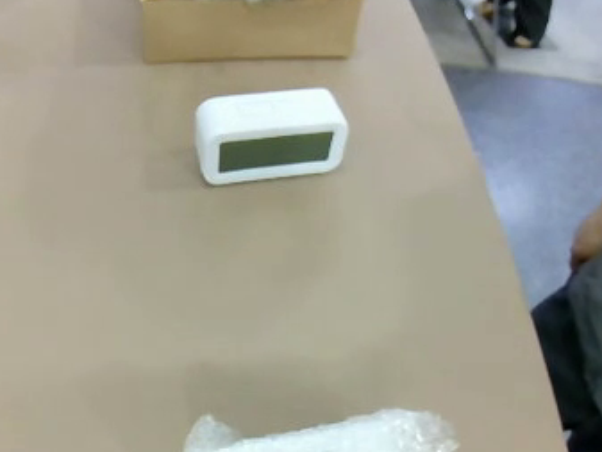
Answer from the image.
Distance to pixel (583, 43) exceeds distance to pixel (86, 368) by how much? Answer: 2.093m
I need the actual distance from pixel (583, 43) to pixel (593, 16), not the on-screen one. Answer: 0.301m
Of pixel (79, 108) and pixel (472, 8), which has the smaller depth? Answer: pixel (79, 108)
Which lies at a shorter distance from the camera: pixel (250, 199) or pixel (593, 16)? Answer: pixel (250, 199)
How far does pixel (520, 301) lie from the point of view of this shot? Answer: 0.591m
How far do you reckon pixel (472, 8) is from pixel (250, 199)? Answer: 2.198m
